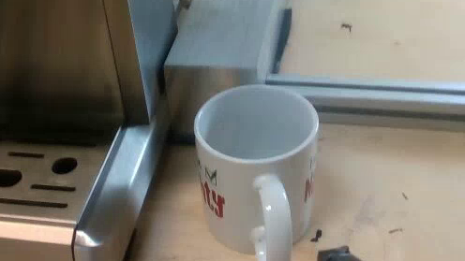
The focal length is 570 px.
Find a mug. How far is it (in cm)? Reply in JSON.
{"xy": [254, 165], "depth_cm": 34.8}
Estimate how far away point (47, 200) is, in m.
0.40
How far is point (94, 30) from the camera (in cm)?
40.3
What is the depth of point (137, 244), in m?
0.43
